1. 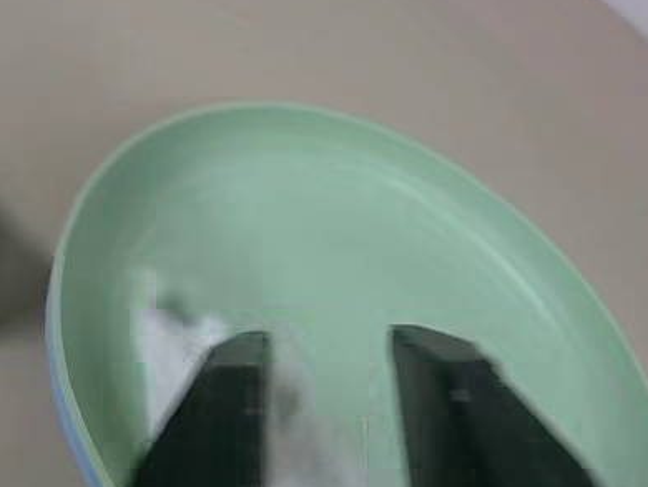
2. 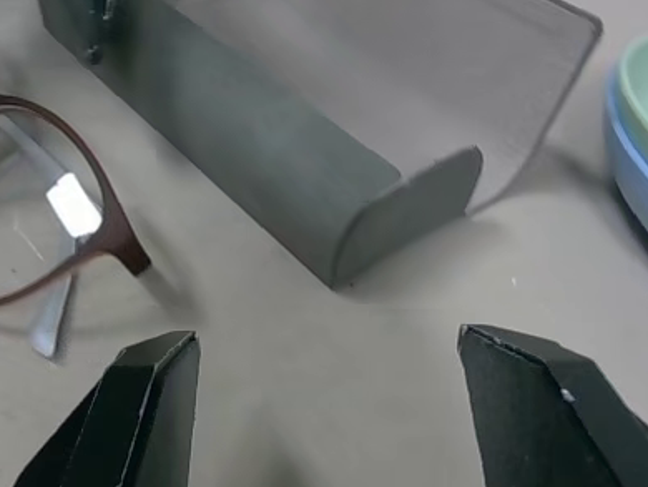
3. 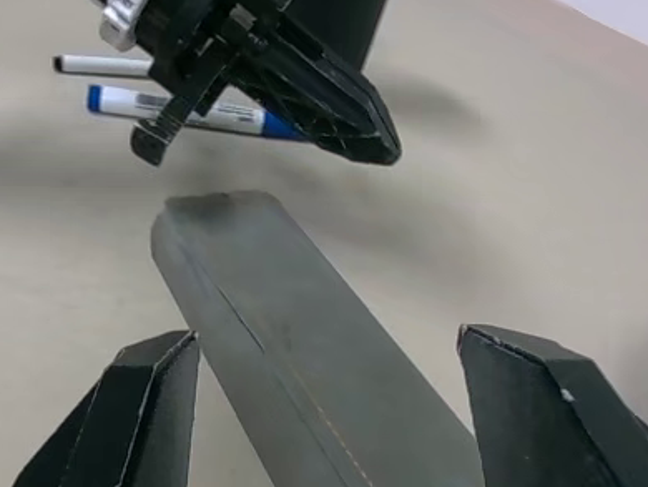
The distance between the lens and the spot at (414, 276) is 287 millimetres.
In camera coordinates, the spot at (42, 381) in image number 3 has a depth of 192 millimetres.
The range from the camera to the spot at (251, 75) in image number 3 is 247 millimetres.
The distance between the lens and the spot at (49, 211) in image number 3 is 260 millimetres.
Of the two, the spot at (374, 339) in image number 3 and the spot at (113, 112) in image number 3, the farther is the spot at (113, 112) in image number 3.
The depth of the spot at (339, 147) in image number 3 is 269 millimetres.
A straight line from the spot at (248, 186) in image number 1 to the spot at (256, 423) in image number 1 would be 159 millimetres long.
